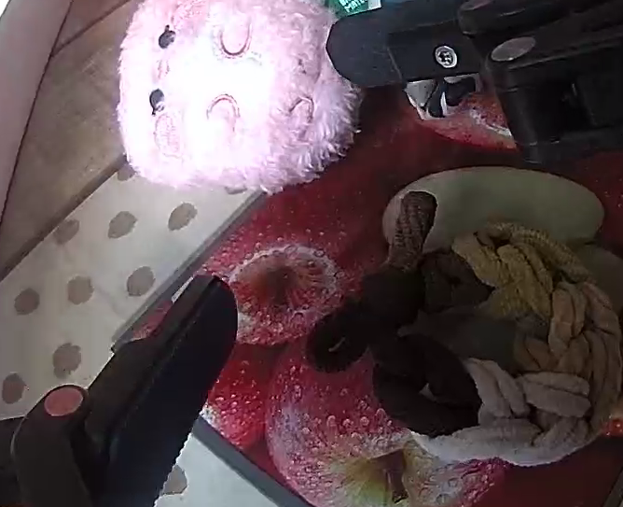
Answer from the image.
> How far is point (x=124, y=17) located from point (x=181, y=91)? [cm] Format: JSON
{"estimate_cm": 12.1}
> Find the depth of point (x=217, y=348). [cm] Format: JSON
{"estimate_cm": 10.9}
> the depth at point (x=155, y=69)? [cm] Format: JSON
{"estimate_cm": 14.1}
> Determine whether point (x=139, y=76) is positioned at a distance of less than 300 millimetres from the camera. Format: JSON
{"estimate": true}
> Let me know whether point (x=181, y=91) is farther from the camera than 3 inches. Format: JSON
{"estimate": true}
